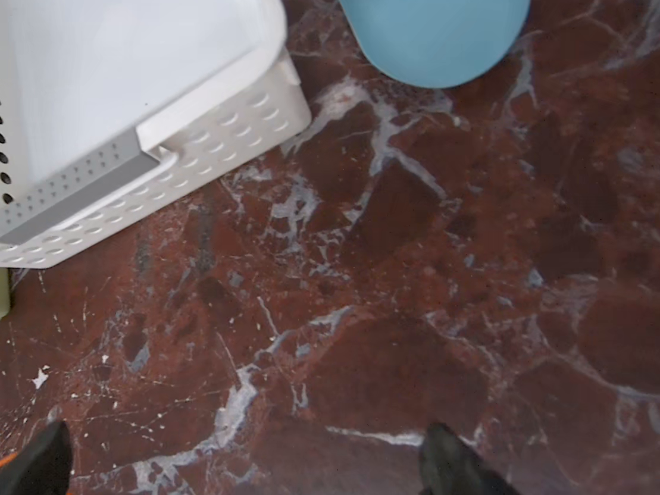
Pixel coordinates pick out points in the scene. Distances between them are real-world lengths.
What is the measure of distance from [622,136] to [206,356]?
0.204 m

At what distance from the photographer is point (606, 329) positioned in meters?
0.181

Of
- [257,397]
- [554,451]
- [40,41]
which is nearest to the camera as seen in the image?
[554,451]

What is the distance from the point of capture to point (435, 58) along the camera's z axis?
0.187 meters

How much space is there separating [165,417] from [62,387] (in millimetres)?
75

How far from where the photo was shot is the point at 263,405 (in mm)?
200

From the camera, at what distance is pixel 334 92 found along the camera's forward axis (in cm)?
20.8

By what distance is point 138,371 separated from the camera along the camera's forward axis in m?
0.213

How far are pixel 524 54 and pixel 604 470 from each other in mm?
156

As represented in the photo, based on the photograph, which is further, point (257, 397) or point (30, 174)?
point (30, 174)

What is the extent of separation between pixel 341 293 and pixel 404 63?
0.103 metres

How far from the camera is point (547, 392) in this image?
7.15 inches

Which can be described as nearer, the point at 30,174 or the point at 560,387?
the point at 560,387

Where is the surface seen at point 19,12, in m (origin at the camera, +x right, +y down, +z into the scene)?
(-0.244, -0.174, 0.260)

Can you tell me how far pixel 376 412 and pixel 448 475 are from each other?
103 millimetres

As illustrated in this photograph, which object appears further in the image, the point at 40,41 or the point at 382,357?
the point at 40,41

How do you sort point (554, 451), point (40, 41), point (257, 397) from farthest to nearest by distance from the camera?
1. point (40, 41)
2. point (257, 397)
3. point (554, 451)

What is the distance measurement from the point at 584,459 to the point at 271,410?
0.120m

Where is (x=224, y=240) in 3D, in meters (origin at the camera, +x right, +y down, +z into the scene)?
(-0.059, -0.003, 0.212)

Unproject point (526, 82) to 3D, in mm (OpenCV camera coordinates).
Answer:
(83, -68, 194)

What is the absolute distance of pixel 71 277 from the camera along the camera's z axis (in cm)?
22.8

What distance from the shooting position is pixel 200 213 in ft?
0.711

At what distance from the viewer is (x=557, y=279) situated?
0.607 feet
